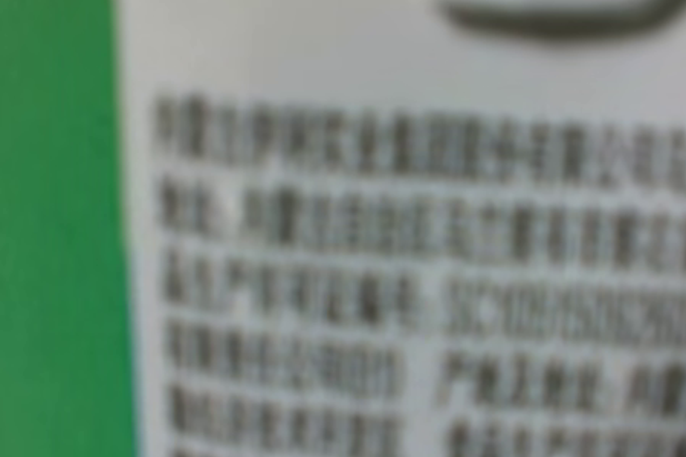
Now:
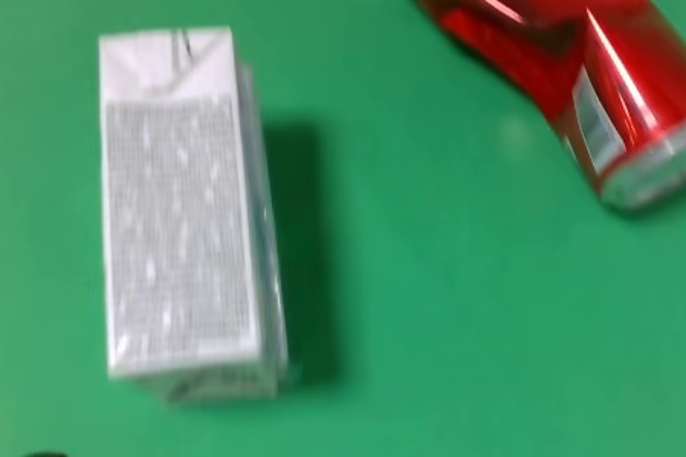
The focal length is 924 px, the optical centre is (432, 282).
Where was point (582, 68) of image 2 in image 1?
out of view
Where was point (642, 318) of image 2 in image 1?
out of view
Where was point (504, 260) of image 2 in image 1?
out of view
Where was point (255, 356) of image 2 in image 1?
out of view
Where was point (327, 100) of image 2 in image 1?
out of view
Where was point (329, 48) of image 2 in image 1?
out of view
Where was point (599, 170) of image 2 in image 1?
out of view
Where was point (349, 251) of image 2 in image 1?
out of view
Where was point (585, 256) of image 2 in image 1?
out of view
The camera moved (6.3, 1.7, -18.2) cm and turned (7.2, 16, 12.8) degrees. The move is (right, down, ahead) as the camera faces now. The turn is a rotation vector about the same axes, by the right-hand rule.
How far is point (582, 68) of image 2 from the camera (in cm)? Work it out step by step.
Match in image 1: out of view, so can't triangulate
Estimated depth ≈ 31.0 cm
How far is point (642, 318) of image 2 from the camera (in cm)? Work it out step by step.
Match in image 1: out of view, so can't triangulate
Estimated depth ≈ 34.0 cm
